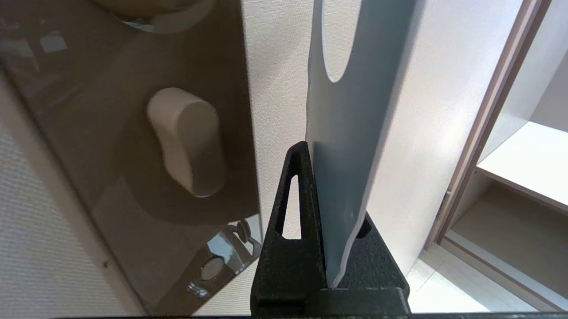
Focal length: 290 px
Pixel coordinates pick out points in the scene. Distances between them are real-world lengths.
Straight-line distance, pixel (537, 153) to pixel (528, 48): 0.433 m.
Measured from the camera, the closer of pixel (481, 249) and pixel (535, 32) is pixel (535, 32).
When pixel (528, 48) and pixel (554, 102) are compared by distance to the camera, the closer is pixel (528, 48).
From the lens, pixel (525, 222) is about 1.156 m away.
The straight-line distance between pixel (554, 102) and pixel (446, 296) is 0.863 m.
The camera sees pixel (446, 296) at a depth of 1.009 m.
